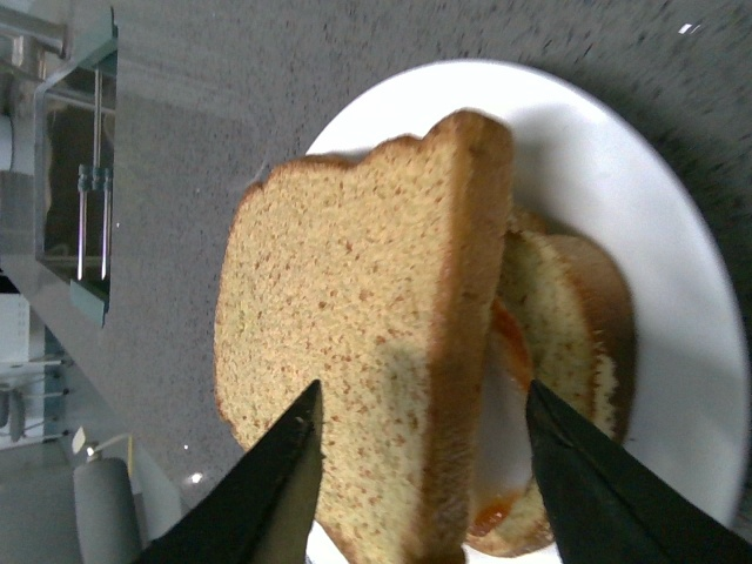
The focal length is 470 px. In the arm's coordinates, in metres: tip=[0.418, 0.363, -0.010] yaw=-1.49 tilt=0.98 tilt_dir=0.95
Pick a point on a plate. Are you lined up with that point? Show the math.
Plate: pixel (589, 173)
Where the gripper would land if lowered straight down: (427, 390)
Error right in the image ≈ 0.018 m
Error up in the image ≈ 0.053 m
Image right, in the arm's axes = (cos(yaw), sin(yaw)) = (cos(-1.49), sin(-1.49)) = (0.081, -0.997)
Image up, in the arm's axes = (-sin(yaw), cos(yaw)) = (0.997, 0.081)
Move = error right × image right + error up × image up = 0.018 × (0.081, -0.997) + 0.053 × (0.997, 0.081) = (0.054, -0.014) m
Target = tip + move = (0.418, 0.363) + (0.054, -0.014) = (0.472, 0.349) m
Distance to move = √(0.054² + (-0.014)²) = 0.056 m
Lined up (within 0.02 m)? 0.056 ≥ 0.02, so no
